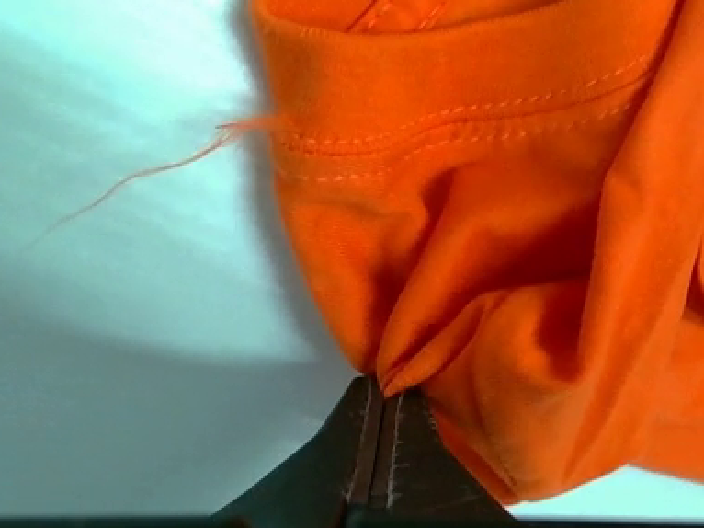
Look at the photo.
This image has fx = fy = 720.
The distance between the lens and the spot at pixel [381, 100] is 14cm.
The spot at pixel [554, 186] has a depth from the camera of 16cm.
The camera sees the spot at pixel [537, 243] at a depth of 16cm.
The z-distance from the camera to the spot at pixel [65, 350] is 14cm.
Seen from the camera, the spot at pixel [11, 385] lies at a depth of 14cm.
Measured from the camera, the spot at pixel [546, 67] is 15cm away.
